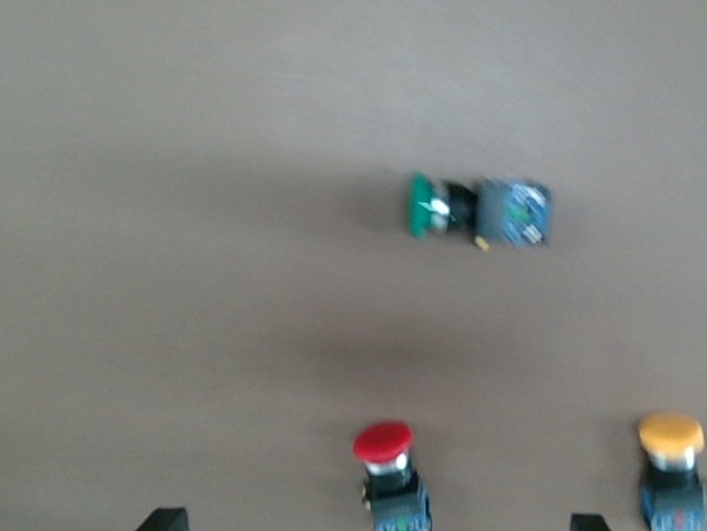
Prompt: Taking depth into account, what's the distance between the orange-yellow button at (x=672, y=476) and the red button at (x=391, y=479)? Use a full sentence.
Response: The Euclidean distance from the orange-yellow button at (x=672, y=476) to the red button at (x=391, y=479) measures 7.1 in.

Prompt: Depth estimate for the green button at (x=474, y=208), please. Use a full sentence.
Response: From the look of it, the green button at (x=474, y=208) is 14.4 in from the camera.

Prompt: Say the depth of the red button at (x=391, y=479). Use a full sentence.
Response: Relative to the camera, the red button at (x=391, y=479) sits at a depth of 15.7 in.

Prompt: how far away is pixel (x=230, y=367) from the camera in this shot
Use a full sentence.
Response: The range from the camera to pixel (x=230, y=367) is 16.6 in.

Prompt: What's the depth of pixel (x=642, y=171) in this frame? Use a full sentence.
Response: Pixel (x=642, y=171) lies at roughly 14.8 in from the camera.

